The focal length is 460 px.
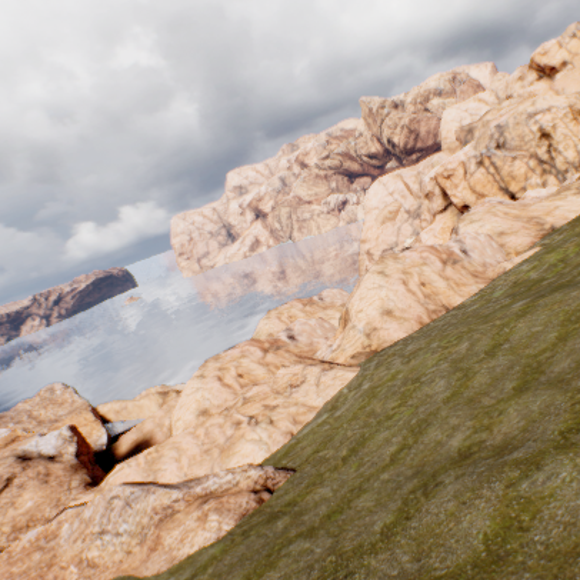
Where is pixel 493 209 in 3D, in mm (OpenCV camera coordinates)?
(21781, -8518, 46422)

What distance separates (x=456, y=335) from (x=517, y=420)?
1092 cm

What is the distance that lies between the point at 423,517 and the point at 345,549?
202 centimetres

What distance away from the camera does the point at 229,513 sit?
1686 centimetres

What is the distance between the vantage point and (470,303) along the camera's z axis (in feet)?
98.8

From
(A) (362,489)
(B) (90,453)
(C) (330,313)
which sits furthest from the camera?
(C) (330,313)

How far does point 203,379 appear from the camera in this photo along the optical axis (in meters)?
35.4

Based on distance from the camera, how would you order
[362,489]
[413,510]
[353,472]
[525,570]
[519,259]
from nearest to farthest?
[525,570] < [413,510] < [362,489] < [353,472] < [519,259]

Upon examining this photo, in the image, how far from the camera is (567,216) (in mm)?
42274

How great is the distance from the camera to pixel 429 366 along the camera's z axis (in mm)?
19921

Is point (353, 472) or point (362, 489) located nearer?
point (362, 489)

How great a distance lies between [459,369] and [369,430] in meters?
4.37

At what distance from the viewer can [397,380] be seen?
21.2m

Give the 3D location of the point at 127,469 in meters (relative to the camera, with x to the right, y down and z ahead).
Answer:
(-9.07, 10.35, 27.38)

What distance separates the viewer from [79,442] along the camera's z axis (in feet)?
130

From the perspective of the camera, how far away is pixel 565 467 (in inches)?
296

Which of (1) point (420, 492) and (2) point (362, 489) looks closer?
(1) point (420, 492)

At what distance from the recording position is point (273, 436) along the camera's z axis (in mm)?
24560

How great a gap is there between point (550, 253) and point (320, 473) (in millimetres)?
23945

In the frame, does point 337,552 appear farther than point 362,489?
No

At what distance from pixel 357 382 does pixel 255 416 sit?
20.3 feet

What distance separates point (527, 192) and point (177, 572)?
58.7 metres

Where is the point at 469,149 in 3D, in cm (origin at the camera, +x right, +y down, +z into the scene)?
(2845, -2203, 6950)
